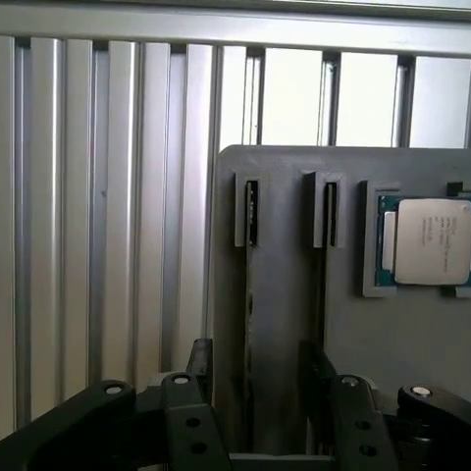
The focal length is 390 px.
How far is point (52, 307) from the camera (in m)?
0.21
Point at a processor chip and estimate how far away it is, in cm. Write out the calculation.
Location: (434, 228)
Edge pixels: (431, 285), (436, 200)
Apparent size = √((436 - 431)² + (285 - 200)²) = 85 px
True size ≈ 4.2 cm
Distance = focal length · true size / apparent size = 390 · 4.2 / 85 = 19.3 cm
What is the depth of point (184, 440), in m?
0.08
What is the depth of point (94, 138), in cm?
20.3
